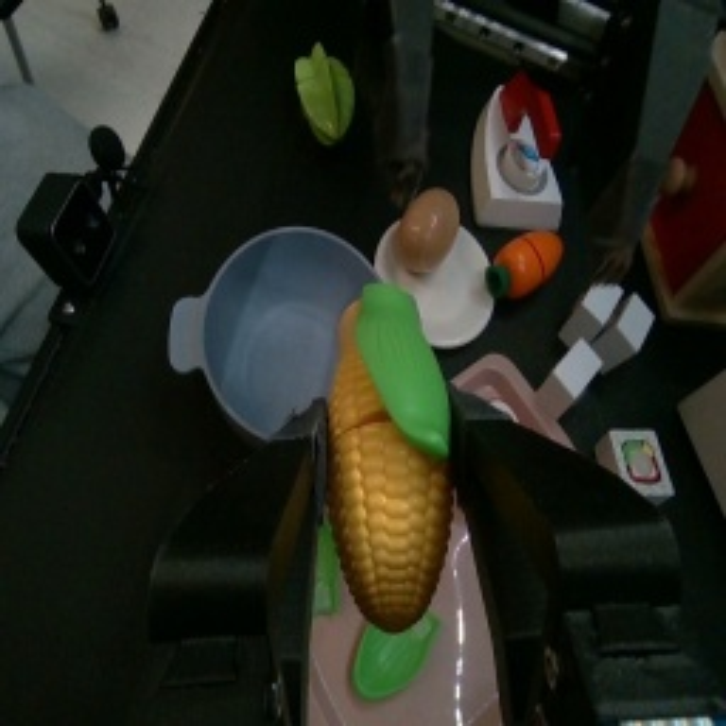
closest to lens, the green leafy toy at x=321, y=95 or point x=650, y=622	point x=650, y=622
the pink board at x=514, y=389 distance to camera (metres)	0.35
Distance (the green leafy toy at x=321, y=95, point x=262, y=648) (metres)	0.42
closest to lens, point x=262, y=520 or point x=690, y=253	point x=262, y=520
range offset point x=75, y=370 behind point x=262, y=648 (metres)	0.26
